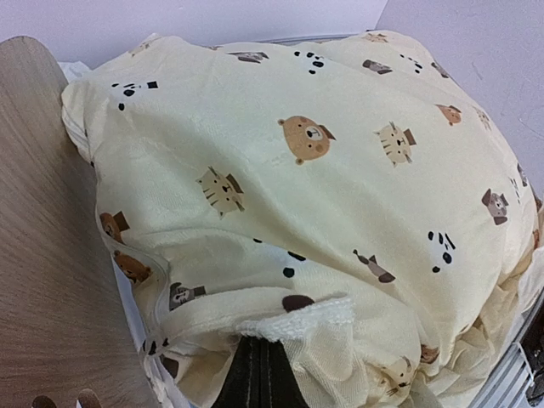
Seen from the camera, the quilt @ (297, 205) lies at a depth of 5.9 inches.
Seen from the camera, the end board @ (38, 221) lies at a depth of 4.8 inches.
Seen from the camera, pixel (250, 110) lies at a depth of 6.4 inches.
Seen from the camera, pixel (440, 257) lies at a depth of 6.1 inches.
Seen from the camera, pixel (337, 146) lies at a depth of 6.6 inches.
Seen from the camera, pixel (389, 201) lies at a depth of 6.3 inches.
